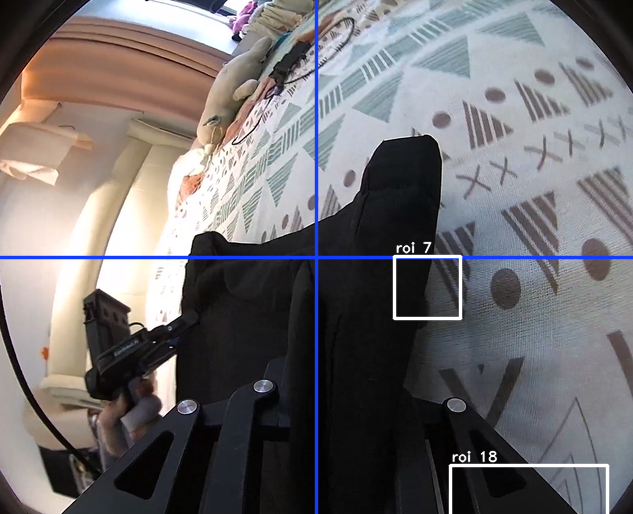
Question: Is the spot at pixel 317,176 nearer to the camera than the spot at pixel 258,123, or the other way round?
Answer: The spot at pixel 317,176.

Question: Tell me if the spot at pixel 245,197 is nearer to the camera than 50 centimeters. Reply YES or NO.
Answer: YES.

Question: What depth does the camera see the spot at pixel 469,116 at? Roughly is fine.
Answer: 13 centimeters.

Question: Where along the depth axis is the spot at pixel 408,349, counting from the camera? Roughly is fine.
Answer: 8 centimeters.

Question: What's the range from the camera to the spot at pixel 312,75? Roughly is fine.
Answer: 35 centimeters.

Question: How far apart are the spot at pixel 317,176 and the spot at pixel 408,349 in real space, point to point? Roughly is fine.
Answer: 18 centimeters.

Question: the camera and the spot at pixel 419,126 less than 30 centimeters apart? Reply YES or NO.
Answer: YES.

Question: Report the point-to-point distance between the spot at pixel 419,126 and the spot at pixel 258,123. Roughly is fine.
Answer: 39 centimeters.

